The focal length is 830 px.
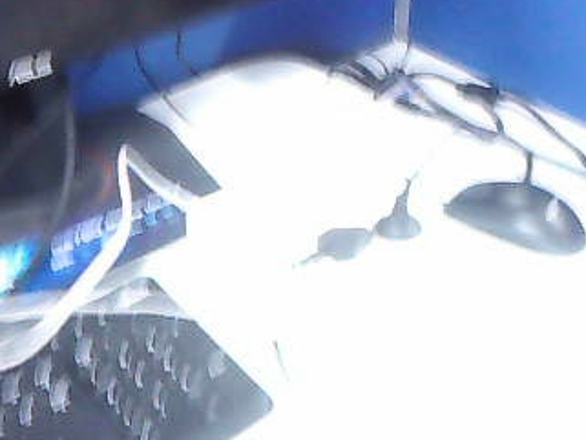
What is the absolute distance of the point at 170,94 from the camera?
778 millimetres

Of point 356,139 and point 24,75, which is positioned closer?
point 24,75

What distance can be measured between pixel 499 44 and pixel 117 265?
0.51 m

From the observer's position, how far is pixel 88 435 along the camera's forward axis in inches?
17.69

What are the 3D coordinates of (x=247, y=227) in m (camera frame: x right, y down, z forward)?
(-0.034, 0.005, 0.614)

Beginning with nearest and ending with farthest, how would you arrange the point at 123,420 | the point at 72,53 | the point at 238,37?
the point at 123,420
the point at 72,53
the point at 238,37

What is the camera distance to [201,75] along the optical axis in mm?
804

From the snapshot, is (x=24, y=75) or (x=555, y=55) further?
(x=555, y=55)

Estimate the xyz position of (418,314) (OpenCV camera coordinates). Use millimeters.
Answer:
(83, 62, 547)

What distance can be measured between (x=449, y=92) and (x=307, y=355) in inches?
18.09

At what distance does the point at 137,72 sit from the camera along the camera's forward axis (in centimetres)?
77.2

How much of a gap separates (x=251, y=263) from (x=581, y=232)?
0.772 ft

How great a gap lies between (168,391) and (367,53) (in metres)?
0.57

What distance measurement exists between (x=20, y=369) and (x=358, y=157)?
1.062 ft

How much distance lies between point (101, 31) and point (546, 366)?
14.67 inches

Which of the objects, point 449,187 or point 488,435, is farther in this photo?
point 449,187

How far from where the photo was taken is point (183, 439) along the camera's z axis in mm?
458

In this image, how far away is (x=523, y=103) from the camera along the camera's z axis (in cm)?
86.7

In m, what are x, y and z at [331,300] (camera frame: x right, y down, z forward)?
(0.026, 0.054, 0.557)

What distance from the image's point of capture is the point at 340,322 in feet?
1.78

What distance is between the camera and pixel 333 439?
47.7 cm

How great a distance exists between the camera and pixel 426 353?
0.52 meters

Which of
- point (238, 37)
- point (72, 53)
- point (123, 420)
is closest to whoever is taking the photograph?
point (123, 420)
